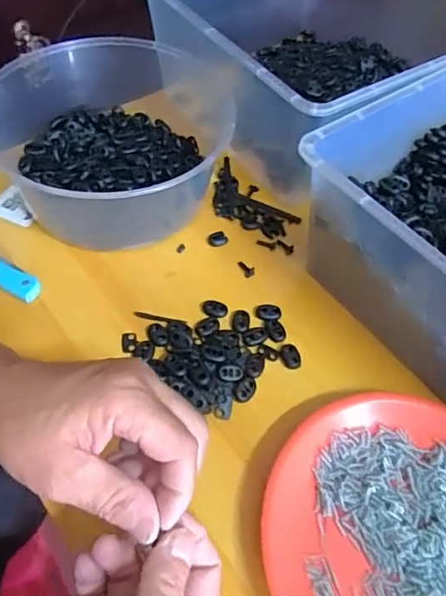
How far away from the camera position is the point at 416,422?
0.406 metres

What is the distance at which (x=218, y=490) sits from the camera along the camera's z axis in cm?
39.2

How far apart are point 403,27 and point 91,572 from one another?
648mm

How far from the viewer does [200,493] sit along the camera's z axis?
39.2 centimetres

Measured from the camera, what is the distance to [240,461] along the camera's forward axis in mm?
402

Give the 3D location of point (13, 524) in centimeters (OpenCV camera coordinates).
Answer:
(-16.9, 18.1, 45.2)

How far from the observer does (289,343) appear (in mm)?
453

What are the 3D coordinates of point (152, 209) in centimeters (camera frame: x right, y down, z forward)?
(-6.9, -8.7, 51.3)

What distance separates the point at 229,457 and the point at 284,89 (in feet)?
0.963

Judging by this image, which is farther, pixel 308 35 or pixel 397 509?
pixel 308 35

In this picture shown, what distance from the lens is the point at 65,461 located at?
27.6 centimetres

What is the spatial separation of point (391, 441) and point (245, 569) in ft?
0.445

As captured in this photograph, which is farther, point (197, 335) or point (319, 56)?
point (319, 56)

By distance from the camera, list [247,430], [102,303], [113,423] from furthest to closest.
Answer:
[102,303] → [247,430] → [113,423]

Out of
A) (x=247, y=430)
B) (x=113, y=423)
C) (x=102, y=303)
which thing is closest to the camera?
(x=113, y=423)

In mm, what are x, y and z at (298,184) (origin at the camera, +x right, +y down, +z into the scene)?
(79, -121, 551)

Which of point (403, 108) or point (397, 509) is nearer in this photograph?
point (397, 509)

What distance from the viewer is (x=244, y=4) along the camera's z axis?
0.626m

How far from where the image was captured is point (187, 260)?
1.641 ft

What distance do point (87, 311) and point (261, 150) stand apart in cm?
26.3

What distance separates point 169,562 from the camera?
0.281 metres

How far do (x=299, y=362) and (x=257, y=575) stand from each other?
15.4 centimetres

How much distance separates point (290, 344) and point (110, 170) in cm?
24.6
